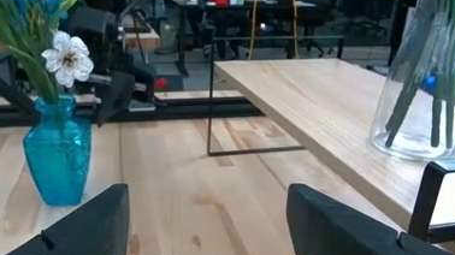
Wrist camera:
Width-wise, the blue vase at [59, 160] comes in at 73 millimeters.
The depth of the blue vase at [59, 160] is 438 millimeters.
